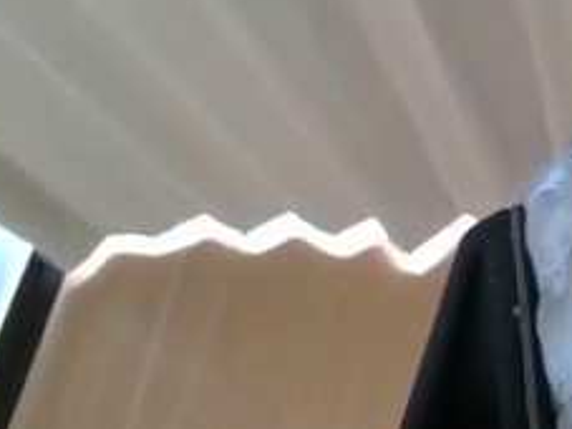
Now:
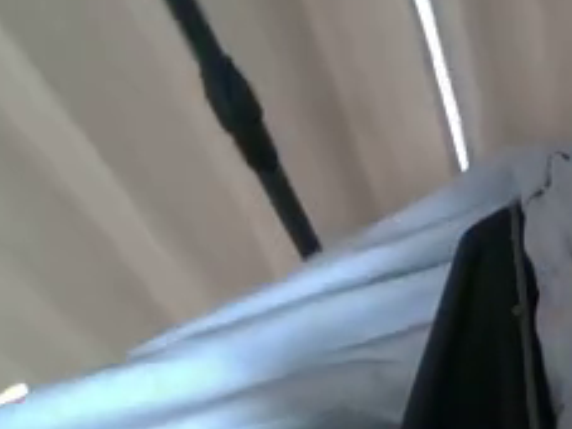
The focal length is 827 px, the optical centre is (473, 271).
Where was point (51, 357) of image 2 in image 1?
[324, 191]
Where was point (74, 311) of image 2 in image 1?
[352, 150]
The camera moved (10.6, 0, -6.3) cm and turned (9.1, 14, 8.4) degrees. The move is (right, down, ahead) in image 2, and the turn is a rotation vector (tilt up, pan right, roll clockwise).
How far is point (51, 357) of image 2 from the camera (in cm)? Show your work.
In image 1: (324, 191)
Lens distortion: small
Without the rotation = (324, 191) rotated by (-9.1, -14, -8.4) degrees = (100, 362)
Shift in x = 100 - 51 = 49 px
Pixels from centre = 100 - 473 = -373 px
Depth = (focal length * move right - pixels from centre * move ahead) / shift = (827 * 10.6 - (-373) * (-6.3)) / 49 = (8766.2 - 2349.9) / 49 = 6416.3 / 49 = 130.9 cm
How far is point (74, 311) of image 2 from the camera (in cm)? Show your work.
In image 1: (352, 150)
Lens distortion: small
Without the rotation = (352, 150) rotated by (-9.1, -14, -8.4) degrees = (128, 314)
Shift in x = 128 - 74 = 54 px
Pixels from centre = 128 - 473 = -345 px
Depth = (focal length * move right - pixels from centre * move ahead) / shift = (827 * 10.6 - (-345) * (-6.3)) / 54 = (8766.2 - 2173.5) / 54 = 6592.7 / 54 = 122.1 cm
